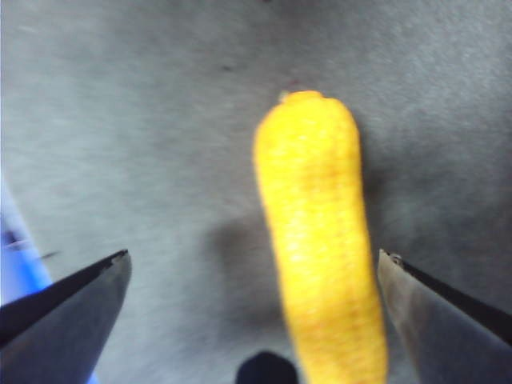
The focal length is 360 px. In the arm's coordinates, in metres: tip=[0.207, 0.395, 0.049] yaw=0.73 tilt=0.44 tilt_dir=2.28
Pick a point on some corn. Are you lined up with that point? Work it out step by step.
Corn: pixel (320, 241)
Going straight down, the gripper lands at: (260, 251)
Error right in the picture ≈ 0.022 m
Error up in the picture ≈ 0.008 m
Picture right, in the arm's axes = (cos(yaw), sin(yaw)) = (cos(0.73), sin(0.73)) = (0.745, 0.667)
Picture up, in the arm's axes = (-sin(yaw), cos(yaw)) = (-0.667, 0.745)
Move = error right × picture right + error up × picture up = 0.022 × (0.745, 0.667) + 0.008 × (-0.667, 0.745) = (0.011, 0.021) m
Goal = tip + move = (0.207, 0.395) + (0.011, 0.021) = (0.218, 0.416) m
Length of the move = √(0.011² + 0.021²) = 0.024 m
Lined up (within 0.02 m)? 0.024 ≥ 0.02, so no
